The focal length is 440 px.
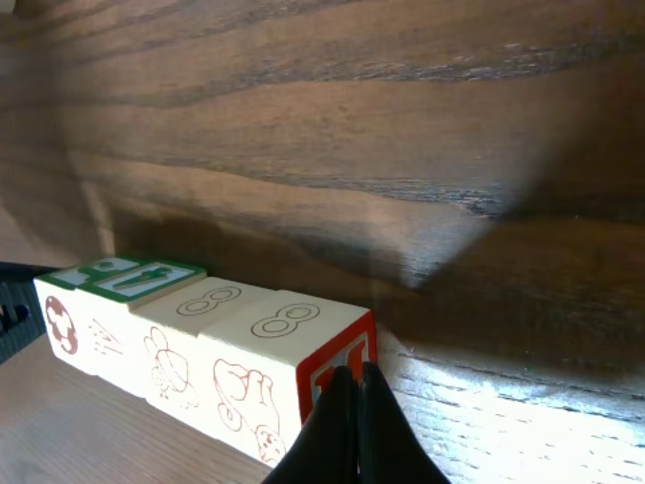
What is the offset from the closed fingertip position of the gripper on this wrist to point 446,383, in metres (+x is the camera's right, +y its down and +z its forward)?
(0.024, -0.001, 0.005)

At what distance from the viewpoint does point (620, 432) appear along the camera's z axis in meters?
0.079

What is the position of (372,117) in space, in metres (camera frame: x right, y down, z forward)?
(0.011, -0.027, 0.094)

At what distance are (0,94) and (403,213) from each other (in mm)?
205

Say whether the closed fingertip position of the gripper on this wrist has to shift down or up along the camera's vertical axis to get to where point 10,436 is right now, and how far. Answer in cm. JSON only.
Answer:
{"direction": "down", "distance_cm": 12.3}

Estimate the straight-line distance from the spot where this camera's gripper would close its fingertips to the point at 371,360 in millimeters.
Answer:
16

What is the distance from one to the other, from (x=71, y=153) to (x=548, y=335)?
0.181m

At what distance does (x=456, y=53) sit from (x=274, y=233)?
2.56 inches

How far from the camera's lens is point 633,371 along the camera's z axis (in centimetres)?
7.5

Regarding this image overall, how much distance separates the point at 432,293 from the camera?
0.096 metres

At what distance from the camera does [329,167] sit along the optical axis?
0.104 metres

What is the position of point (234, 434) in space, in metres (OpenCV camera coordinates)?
(-0.021, 0.046, 0.106)

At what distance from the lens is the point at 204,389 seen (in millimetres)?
108

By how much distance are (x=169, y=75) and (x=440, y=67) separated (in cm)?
8.4

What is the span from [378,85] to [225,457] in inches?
5.87

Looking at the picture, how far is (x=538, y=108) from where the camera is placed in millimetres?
74

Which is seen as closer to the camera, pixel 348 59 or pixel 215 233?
pixel 348 59

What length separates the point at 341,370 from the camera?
0.091 m

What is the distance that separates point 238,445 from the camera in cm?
10.6

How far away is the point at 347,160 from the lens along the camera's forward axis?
0.101m

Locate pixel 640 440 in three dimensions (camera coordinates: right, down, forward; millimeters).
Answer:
(59, 37, 77)

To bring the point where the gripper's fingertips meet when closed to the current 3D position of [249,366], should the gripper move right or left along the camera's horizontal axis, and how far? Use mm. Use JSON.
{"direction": "left", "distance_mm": 21}

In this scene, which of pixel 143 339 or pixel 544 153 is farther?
pixel 143 339

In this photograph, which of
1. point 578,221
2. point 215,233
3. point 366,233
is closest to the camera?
point 578,221

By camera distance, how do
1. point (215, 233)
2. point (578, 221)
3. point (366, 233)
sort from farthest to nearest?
point (215, 233) → point (366, 233) → point (578, 221)

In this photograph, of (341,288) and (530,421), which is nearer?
(530,421)

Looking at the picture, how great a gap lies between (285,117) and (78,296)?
8.7cm
